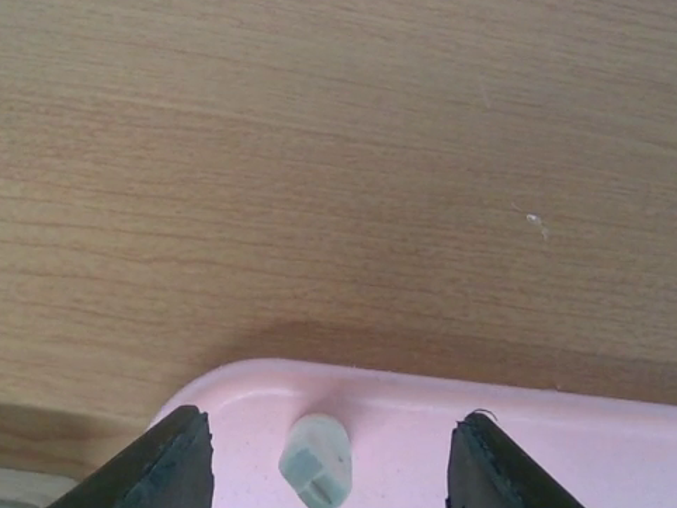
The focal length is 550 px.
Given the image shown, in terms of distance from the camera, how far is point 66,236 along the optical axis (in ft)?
0.51

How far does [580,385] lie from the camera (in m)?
0.15

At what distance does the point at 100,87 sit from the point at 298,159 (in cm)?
6.3

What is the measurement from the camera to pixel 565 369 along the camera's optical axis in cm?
15.6

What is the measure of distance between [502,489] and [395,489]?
0.279 ft

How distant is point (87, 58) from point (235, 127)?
0.05m

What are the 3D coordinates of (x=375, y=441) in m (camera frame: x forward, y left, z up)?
(0.148, -0.010, -0.050)

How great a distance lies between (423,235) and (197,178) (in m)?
0.07

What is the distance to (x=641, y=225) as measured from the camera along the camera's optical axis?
16.2cm

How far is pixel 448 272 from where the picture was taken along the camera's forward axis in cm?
15.8

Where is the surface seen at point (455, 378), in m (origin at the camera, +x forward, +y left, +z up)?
(0.154, -0.033, -0.035)

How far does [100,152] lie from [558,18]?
144 millimetres

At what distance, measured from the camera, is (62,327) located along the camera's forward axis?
15.2 centimetres

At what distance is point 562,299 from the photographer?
0.16 meters

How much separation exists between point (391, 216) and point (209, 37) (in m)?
0.08

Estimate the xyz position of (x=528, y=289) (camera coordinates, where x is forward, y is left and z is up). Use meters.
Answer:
(0.158, -0.055, -0.010)

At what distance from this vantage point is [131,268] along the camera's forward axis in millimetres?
154

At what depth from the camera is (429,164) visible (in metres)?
0.16
